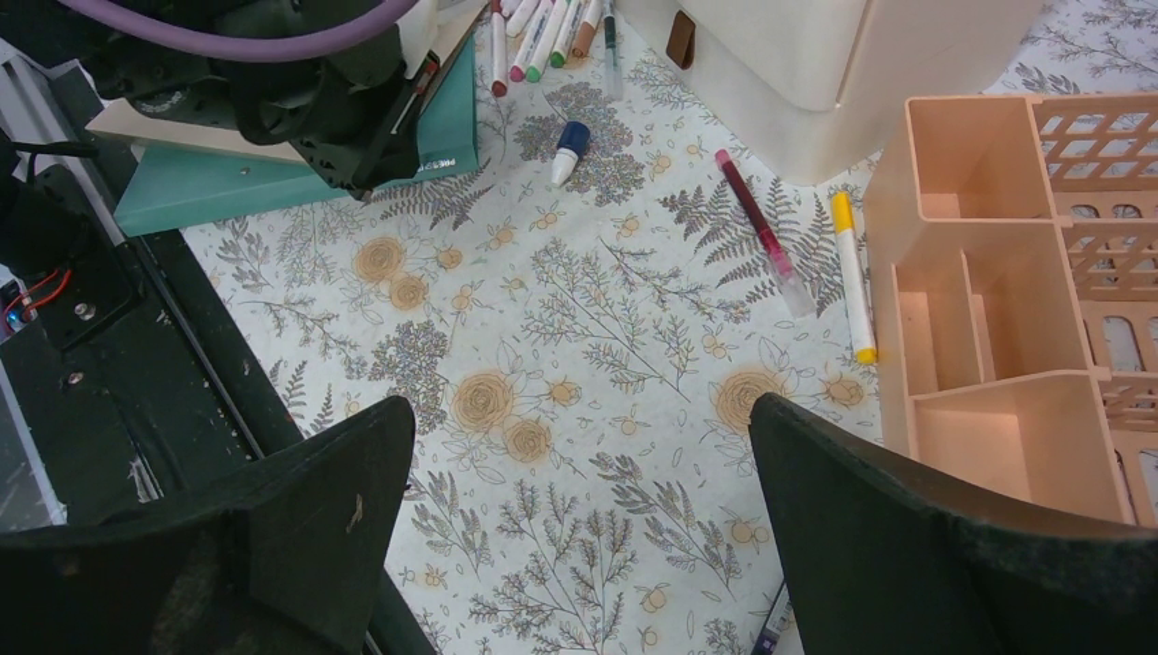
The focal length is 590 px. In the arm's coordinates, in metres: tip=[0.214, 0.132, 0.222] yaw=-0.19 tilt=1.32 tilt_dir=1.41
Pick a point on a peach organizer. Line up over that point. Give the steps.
Peach organizer: pixel (1011, 197)
Going straight down, the gripper lands at: (642, 523)
Gap right in the picture: about 0.221 m
Gap up in the picture: about 0.163 m
Picture right, in the arm's axes = (cos(yaw), sin(yaw)) = (cos(-0.19), sin(-0.19)) = (0.982, -0.189)
Picture up, in the arm's axes = (-sin(yaw), cos(yaw)) = (0.189, 0.982)
Move = gap right * picture right + gap up * picture up = 0.221 * (0.982, -0.189) + 0.163 * (0.189, 0.982) = (0.248, 0.118) m
Target = tip + move = (0.214, 0.132) + (0.248, 0.118) = (0.462, 0.250) m
Distance to move = sqrt(0.248^2 + 0.118^2) = 0.275 m
Lined up already (within 0.02 m)? 0.275 >= 0.02, so no
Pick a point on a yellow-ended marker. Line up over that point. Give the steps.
Yellow-ended marker: pixel (841, 208)
Going straight down, the gripper lands at: (642, 523)
Gap right in the picture: about 0.145 m
Gap up in the picture: about 0.198 m
Picture right, in the arm's axes = (cos(yaw), sin(yaw)) = (cos(-0.19), sin(-0.19)) = (0.982, -0.189)
Picture up, in the arm's axes = (-sin(yaw), cos(yaw)) = (0.189, 0.982)
Move = gap right * picture right + gap up * picture up = 0.145 * (0.982, -0.189) + 0.198 * (0.189, 0.982) = (0.180, 0.167) m
Target = tip + move = (0.214, 0.132) + (0.180, 0.167) = (0.394, 0.299) m
Distance to move = sqrt(0.180^2 + 0.167^2) = 0.246 m
Lined up already (within 0.02 m)? 0.246 >= 0.02, so no
